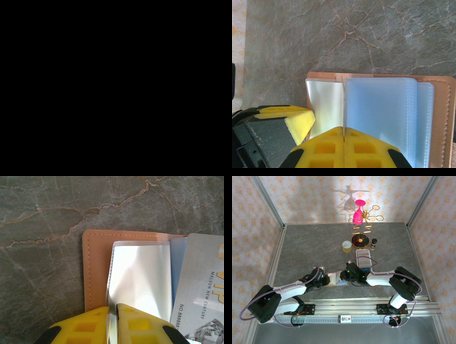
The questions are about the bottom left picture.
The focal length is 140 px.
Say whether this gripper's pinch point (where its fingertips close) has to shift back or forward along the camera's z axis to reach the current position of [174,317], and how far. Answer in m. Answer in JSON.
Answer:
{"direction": "forward", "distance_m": 0.022}

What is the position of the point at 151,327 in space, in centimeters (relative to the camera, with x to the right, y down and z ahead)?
(2.0, 3.2, 6.5)

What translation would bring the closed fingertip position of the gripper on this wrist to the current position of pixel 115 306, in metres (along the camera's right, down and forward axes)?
(0.002, -0.003, 0.001)

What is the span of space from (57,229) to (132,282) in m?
0.062

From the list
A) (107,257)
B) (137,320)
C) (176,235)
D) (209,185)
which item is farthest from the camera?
(209,185)

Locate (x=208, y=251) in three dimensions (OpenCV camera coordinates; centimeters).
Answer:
(7.3, -0.6, 10.1)

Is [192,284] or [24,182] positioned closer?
[24,182]

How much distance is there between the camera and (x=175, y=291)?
119mm

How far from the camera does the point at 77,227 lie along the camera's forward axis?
8.7 cm

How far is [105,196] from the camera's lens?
0.097 m

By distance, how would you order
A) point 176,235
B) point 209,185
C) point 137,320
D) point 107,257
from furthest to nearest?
point 209,185 > point 176,235 > point 107,257 > point 137,320

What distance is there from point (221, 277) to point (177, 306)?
0.039 m

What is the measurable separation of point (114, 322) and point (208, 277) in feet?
0.255

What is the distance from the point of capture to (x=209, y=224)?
16.1 centimetres

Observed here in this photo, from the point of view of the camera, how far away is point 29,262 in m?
0.075

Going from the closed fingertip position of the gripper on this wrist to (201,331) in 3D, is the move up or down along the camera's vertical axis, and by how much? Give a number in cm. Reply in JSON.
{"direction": "down", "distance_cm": 2.2}

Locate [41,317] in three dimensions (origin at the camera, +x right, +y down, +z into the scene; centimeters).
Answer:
(-3.9, 3.3, 7.7)

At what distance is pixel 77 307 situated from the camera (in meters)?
0.087

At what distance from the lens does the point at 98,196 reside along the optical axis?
9.4 centimetres

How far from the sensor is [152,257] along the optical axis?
0.109 meters

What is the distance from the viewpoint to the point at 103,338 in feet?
0.200

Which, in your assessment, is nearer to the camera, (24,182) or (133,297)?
(24,182)

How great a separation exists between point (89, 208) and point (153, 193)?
0.062 meters

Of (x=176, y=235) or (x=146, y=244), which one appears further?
(x=176, y=235)

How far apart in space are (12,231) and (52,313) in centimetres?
5.0

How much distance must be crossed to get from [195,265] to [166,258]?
22mm

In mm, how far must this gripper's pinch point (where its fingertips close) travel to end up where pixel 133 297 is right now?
20
